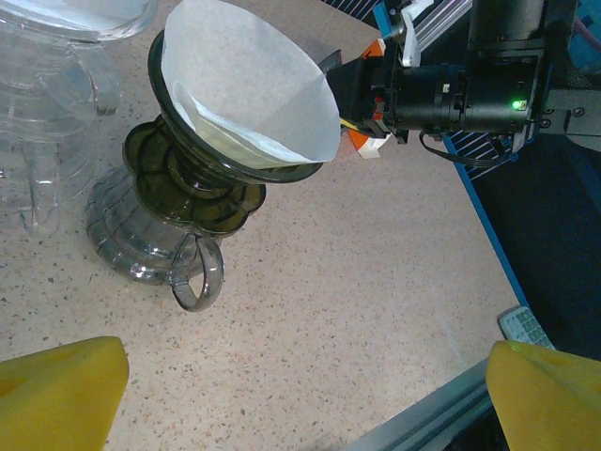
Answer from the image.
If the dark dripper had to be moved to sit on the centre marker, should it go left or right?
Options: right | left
right
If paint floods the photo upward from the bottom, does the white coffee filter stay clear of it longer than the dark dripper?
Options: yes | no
yes
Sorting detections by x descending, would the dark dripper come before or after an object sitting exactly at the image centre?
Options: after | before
after
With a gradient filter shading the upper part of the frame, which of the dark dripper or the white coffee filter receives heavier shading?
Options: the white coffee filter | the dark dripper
the white coffee filter
